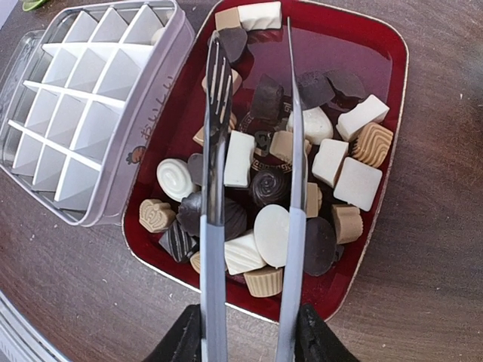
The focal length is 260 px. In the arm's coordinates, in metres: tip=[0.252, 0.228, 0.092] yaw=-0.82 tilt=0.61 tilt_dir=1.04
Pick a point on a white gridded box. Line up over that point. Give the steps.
White gridded box: pixel (68, 86)
Spot straight below the gripper: (268, 281)
Offset right in the image ≈ -0.158 m
Offset up in the image ≈ 0.147 m
Image right, in the arm's axes = (cos(yaw), sin(yaw)) = (cos(-0.82), sin(-0.82)) = (0.682, -0.731)
Image up, in the arm's axes = (-sin(yaw), cos(yaw)) = (0.731, 0.682)
Move = offset right × image right + offset up × image up = -0.158 × (0.682, -0.731) + 0.147 × (0.731, 0.682) = (0.000, 0.216) m
New position = tip + move = (0.252, 0.228) + (0.000, 0.216) = (0.252, 0.444) m
Distance to move = √(0.000² + 0.216²) = 0.216 m
Lined up already (within 0.02 m)? 0.216 ≥ 0.02, so no
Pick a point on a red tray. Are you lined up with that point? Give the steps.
Red tray: pixel (334, 38)
Spot straight below the gripper: (268, 281)
Offset right in the image ≈ 0.062 m
Offset up in the image ≈ 0.185 m
Image right, in the arm's axes = (cos(yaw), sin(yaw)) = (cos(-0.82), sin(-0.82)) = (0.682, -0.731)
Image up, in the arm's axes = (-sin(yaw), cos(yaw)) = (0.731, 0.682)
Move = offset right × image right + offset up × image up = 0.062 × (0.682, -0.731) + 0.185 × (0.731, 0.682) = (0.178, 0.081) m
New position = tip + move = (0.252, 0.228) + (0.178, 0.081) = (0.430, 0.309) m
Distance to move = √(0.178² + 0.081²) = 0.196 m
Lined up (within 0.02 m)? 0.196 ≥ 0.02, so no
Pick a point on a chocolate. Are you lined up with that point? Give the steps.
Chocolate: pixel (270, 185)
Spot straight below the gripper: (268, 281)
Offset right in the image ≈ 0.003 m
Offset up in the image ≈ 0.062 m
Image right, in the arm's axes = (cos(yaw), sin(yaw)) = (cos(-0.82), sin(-0.82)) = (0.682, -0.731)
Image up, in the arm's axes = (-sin(yaw), cos(yaw)) = (0.731, 0.682)
Move = offset right × image right + offset up × image up = 0.003 × (0.682, -0.731) + 0.062 × (0.731, 0.682) = (0.047, 0.040) m
New position = tip + move = (0.252, 0.228) + (0.047, 0.040) = (0.299, 0.268) m
Distance to move = √(0.047² + 0.040²) = 0.062 m
Lined up (within 0.02 m)? 0.062 ≥ 0.02, so no
